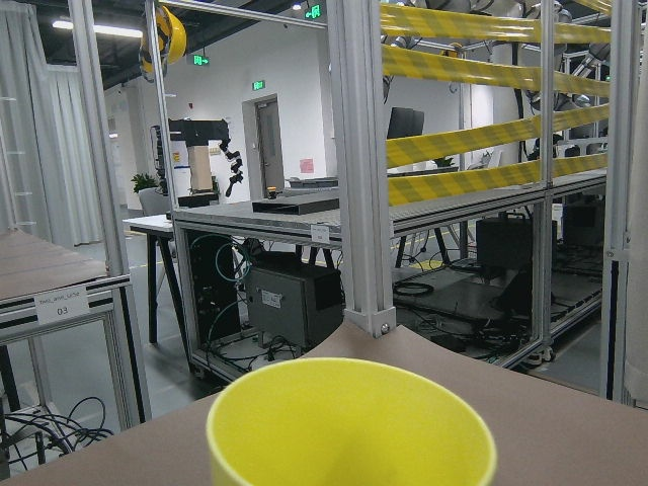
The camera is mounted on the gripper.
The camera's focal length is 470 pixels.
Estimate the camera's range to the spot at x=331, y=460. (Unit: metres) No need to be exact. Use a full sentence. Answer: The distance from the camera to the spot at x=331, y=460 is 0.17 metres.
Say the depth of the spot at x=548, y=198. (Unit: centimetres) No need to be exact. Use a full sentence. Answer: The distance between the lens and the spot at x=548, y=198 is 206 centimetres.
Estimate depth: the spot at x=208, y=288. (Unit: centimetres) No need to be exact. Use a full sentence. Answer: The distance between the lens and the spot at x=208, y=288 is 234 centimetres.
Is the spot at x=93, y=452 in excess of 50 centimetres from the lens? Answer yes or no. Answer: no
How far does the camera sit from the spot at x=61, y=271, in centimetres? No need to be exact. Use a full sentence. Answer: From where the picture was taken, the spot at x=61, y=271 is about 95 centimetres away.
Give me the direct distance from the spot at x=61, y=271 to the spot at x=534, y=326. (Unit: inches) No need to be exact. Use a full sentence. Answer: As the crow flies, the spot at x=61, y=271 to the spot at x=534, y=326 is 78 inches.
